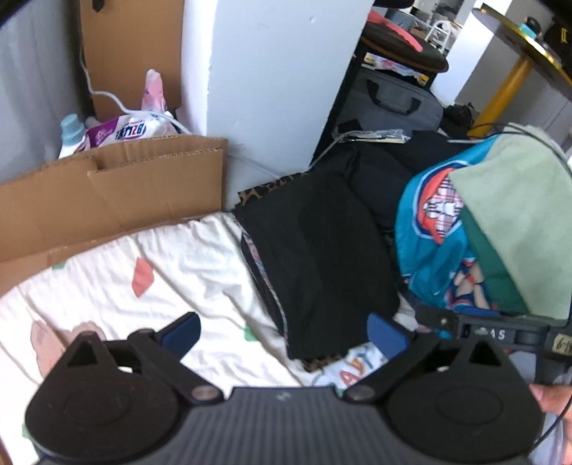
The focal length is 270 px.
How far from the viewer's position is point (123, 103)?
1.654 feet

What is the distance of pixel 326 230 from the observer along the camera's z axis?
0.462m

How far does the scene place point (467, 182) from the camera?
1.074 feet

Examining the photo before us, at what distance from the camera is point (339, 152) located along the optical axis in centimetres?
61.3

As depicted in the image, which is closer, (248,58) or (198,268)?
(248,58)

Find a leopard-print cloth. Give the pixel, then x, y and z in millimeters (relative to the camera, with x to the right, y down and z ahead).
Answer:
(265,188), at (-43, -127, 510)

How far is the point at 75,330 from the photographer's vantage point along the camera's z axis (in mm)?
369

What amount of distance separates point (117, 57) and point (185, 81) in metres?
0.199

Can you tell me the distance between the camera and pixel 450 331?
0.173 m

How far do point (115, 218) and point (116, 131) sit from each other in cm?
18.1

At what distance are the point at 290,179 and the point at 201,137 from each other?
205 mm

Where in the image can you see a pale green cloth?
[518, 222]

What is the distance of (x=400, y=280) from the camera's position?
1.829 feet

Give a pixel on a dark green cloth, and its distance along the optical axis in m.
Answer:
(493, 268), 0.310 m

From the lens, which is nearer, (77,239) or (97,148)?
(97,148)

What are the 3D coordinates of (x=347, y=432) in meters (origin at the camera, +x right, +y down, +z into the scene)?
(0.013, 0.039, 0.046)

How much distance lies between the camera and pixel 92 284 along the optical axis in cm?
42.3

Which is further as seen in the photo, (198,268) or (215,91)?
(198,268)

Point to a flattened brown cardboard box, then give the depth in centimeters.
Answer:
(118, 193), 39.3 centimeters

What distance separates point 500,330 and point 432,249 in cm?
34.0

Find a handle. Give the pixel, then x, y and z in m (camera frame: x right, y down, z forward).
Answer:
(396,109), at (0.314, -0.410, 0.628)

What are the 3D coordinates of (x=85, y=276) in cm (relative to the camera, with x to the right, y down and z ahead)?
(-41.6, 4.9, 42.7)
